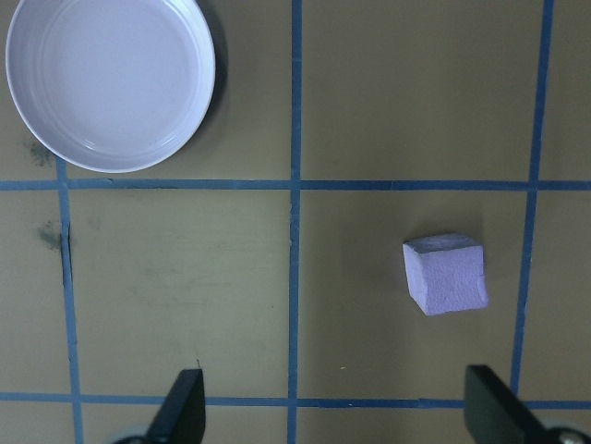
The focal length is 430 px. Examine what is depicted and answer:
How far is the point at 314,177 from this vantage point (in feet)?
1.420

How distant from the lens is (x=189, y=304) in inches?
17.88

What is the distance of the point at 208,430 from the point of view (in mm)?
474

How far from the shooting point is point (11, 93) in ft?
1.310

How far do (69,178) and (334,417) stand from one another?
1.245 ft

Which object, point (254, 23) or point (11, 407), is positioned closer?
point (254, 23)

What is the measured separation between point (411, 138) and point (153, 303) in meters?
0.318

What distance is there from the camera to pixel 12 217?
44.4cm

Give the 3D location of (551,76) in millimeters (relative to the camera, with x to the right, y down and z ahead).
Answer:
(245, -139, 415)

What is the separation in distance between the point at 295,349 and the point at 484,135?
29.4 cm

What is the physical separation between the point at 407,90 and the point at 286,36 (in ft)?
0.423

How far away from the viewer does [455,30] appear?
411 millimetres

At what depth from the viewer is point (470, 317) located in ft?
1.478

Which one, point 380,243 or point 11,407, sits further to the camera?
point 11,407

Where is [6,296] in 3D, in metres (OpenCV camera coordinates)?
(-0.316, 0.083, 0.457)

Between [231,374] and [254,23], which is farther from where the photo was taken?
[231,374]

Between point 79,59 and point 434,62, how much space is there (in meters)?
0.347

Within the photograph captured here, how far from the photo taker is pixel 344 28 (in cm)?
41.2

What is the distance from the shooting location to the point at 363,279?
44.7 cm

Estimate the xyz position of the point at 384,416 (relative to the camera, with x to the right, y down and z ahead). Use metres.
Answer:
(0.092, 0.216, 0.468)

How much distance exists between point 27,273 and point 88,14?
10.73 inches
